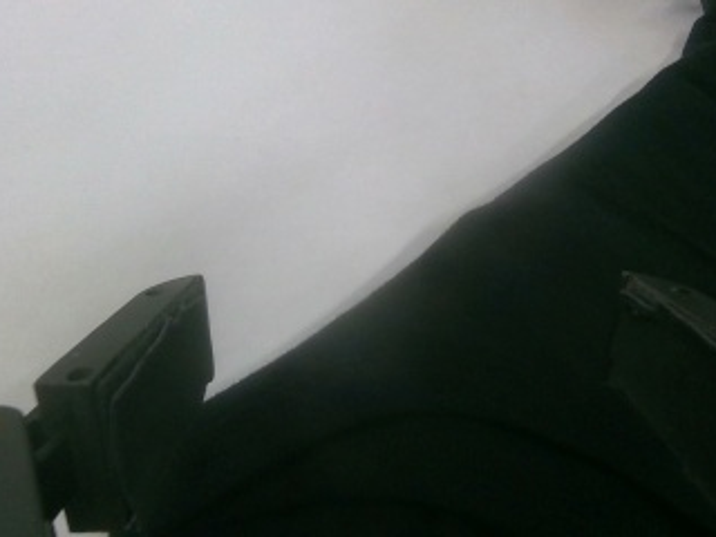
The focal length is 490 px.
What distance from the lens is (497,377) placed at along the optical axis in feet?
0.473

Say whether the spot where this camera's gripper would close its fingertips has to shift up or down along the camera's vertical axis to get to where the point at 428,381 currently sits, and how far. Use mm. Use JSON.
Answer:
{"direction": "down", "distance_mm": 26}

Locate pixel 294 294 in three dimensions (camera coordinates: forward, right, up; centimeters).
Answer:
(15.7, -2.1, -0.8)

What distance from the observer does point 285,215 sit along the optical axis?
175 mm

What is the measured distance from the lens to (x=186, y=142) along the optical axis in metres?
0.193

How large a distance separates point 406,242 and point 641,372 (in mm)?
98

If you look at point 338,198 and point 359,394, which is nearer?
point 359,394

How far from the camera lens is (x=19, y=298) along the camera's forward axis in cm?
14.9

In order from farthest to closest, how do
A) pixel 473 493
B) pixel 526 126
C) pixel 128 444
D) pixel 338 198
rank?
pixel 526 126, pixel 338 198, pixel 473 493, pixel 128 444

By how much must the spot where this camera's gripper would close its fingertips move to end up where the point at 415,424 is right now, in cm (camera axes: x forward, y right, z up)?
(2.1, 0.5, -3.6)

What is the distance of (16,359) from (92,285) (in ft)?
0.095

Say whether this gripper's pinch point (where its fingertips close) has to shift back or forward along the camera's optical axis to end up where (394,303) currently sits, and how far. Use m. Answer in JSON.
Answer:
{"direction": "forward", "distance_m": 0.040}

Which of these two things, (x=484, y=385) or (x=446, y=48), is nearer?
(x=484, y=385)

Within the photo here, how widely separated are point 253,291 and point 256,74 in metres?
0.115

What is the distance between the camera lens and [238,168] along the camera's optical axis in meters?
0.187

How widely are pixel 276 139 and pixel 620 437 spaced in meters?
0.159

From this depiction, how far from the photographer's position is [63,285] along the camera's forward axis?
152 mm

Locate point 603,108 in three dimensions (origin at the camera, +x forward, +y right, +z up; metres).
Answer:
(0.227, 0.116, 0.076)

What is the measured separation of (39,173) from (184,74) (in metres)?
0.076

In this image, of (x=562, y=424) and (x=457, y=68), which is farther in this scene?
(x=457, y=68)

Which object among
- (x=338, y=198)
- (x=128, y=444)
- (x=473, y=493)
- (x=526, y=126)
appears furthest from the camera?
(x=526, y=126)

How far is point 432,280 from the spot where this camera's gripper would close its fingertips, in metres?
0.047

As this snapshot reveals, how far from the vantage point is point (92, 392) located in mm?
62

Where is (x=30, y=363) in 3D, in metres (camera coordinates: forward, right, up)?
(0.138, -0.093, -0.027)

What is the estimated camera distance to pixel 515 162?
20.1cm

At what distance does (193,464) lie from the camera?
0.125m

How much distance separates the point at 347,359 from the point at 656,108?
0.599 ft
